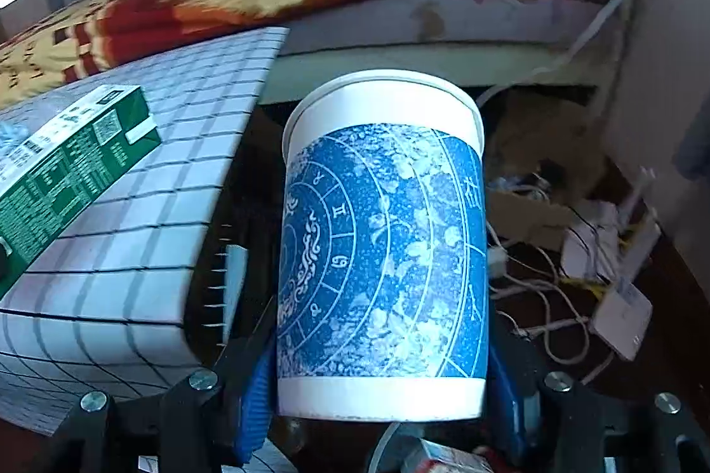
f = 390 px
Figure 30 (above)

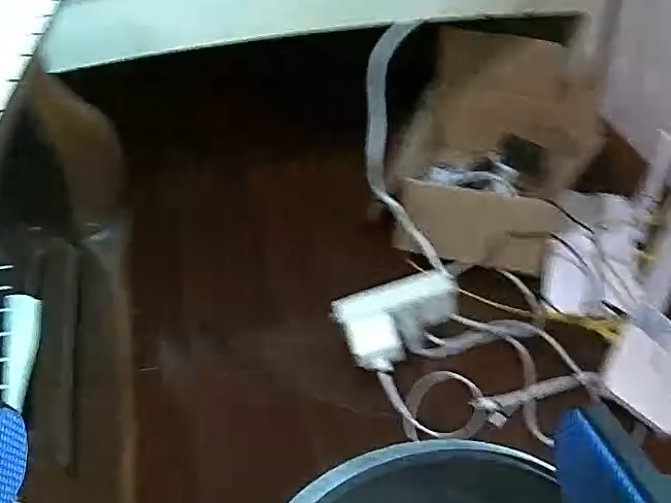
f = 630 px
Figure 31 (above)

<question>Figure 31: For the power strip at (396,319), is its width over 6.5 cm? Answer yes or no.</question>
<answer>yes</answer>
